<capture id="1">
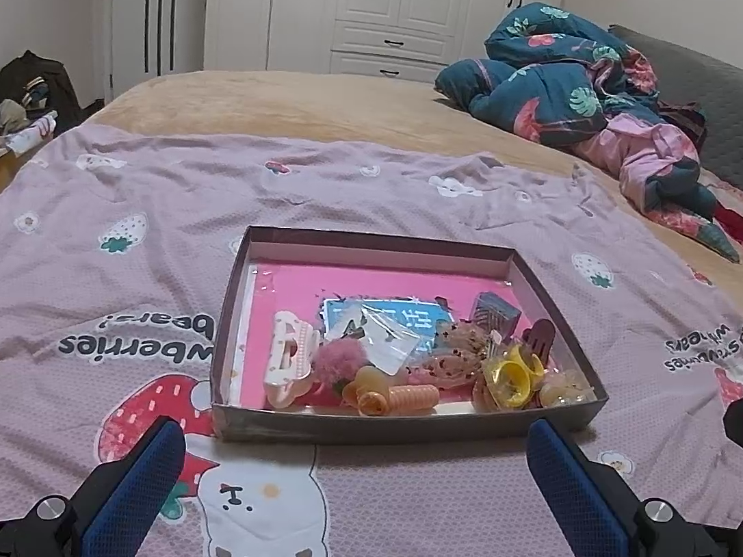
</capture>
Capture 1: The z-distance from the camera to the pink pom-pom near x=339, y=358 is 0.278 m.
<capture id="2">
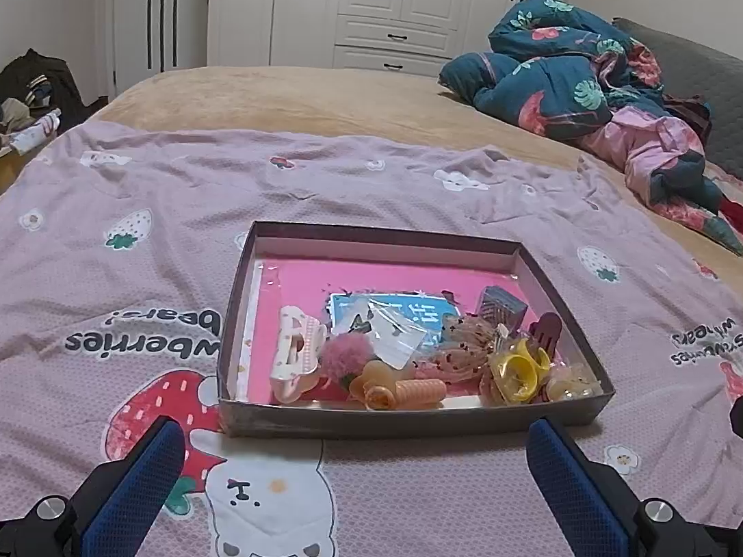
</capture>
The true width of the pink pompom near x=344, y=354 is 0.042 m.
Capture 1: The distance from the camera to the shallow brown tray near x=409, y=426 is 0.265 m.
